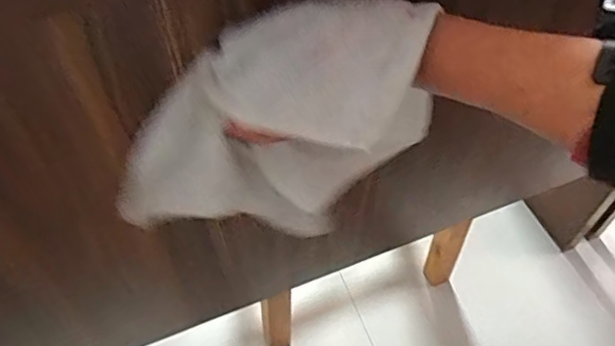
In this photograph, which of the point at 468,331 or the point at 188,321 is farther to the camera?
the point at 468,331

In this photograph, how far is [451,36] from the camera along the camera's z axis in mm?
343

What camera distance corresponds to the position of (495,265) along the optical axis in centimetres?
105.8

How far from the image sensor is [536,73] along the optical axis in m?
0.316

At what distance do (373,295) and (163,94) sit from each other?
28.65 inches

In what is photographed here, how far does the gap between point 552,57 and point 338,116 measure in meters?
0.128

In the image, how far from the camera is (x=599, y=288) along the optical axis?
1.044 metres

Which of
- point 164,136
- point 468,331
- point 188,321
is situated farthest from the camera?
point 468,331

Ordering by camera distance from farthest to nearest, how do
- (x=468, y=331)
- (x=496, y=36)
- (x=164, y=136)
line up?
1. (x=468, y=331)
2. (x=164, y=136)
3. (x=496, y=36)

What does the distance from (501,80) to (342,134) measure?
99 mm

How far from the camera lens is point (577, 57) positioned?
0.309m

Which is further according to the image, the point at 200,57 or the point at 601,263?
the point at 601,263

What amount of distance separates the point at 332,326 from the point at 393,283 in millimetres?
137

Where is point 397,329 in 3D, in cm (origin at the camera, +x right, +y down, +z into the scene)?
(15.9, 27.4, 99.2)

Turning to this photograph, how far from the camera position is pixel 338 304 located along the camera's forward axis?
0.989 metres

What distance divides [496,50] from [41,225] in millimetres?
365

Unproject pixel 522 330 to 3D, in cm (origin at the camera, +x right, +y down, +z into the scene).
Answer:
(38.7, 28.2, 100.8)

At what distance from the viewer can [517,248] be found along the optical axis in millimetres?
1072

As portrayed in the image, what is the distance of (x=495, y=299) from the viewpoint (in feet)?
3.397

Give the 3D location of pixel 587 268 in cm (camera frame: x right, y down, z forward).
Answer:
(53.3, 18.2, 106.2)

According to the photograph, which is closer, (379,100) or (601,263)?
(379,100)

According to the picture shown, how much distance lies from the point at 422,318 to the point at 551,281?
26.1cm

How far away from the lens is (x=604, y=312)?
102.1 cm
